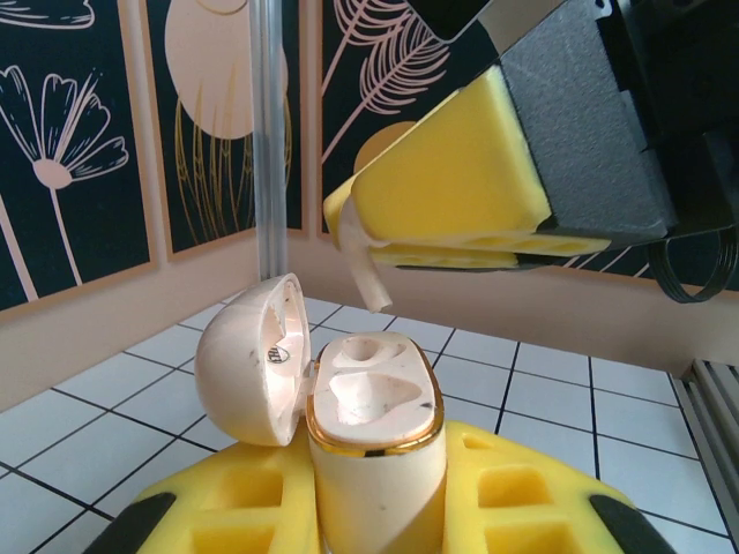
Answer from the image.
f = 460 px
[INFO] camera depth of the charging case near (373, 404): 0.078 m
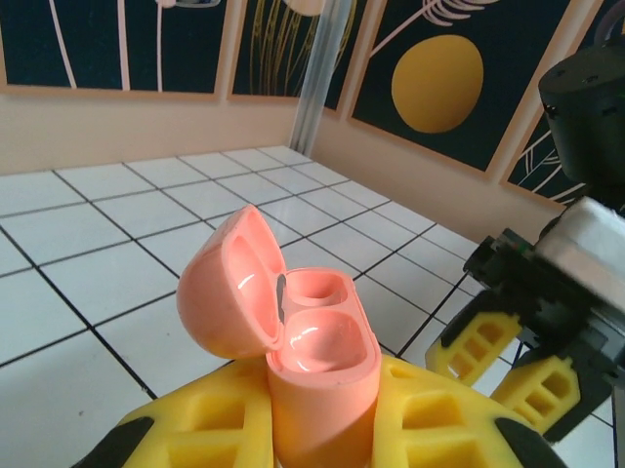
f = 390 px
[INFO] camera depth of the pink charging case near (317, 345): 0.080 m
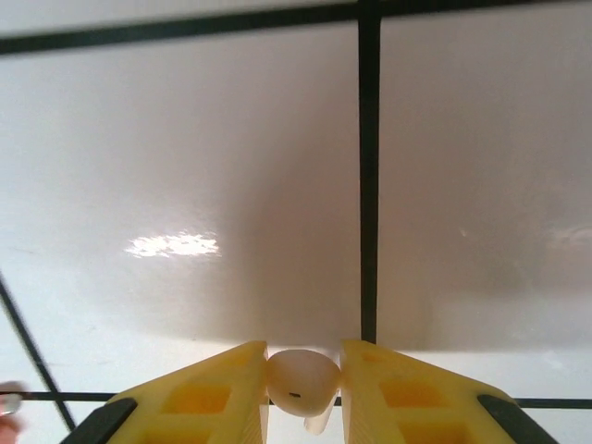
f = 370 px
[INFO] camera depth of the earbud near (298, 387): 0.090 m
